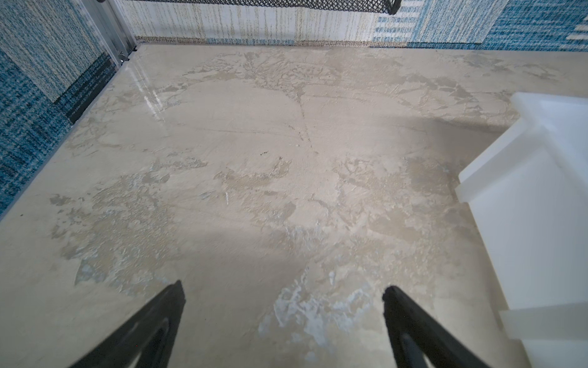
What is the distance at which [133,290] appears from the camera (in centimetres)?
14.3

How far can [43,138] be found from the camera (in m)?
0.211

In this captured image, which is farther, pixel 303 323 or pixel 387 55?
pixel 387 55

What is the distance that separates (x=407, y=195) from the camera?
19.4 cm

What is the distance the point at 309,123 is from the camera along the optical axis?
0.786 ft

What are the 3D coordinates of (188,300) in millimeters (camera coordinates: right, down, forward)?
(-72, 74, 142)

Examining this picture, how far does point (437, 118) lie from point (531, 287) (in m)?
0.175

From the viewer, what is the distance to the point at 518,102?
0.463 ft

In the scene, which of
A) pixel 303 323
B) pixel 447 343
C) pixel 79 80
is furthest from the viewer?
pixel 79 80

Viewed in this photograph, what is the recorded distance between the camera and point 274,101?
258mm

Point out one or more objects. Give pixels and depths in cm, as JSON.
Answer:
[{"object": "container wall", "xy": [530, 239], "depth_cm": 13.7}]

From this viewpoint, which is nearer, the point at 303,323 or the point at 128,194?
the point at 303,323

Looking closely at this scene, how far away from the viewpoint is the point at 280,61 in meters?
0.309

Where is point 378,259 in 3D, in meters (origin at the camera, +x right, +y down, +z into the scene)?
(0.063, 0.053, 0.164)

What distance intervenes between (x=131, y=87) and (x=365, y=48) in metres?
0.352

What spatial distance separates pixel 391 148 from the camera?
22.4 centimetres

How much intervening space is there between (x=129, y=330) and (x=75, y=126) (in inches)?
11.38

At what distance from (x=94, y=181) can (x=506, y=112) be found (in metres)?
0.455
